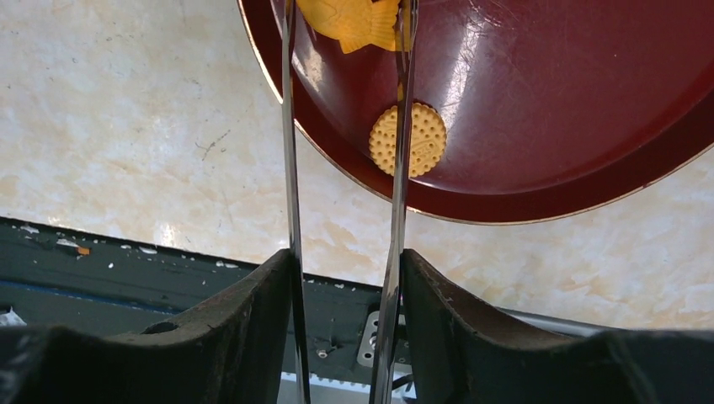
1. Drag the dark-red tray located at (x=572, y=101) horizontally toward the nearest side edge of the frame. Which of its sides is at the front, left or right?
(A) right
(B) left
A
2. If this photo were printed on thin paper and viewed from the back against a light, which side would the dark-red tray located at (x=572, y=101) be on, left or right?
(A) right
(B) left
B
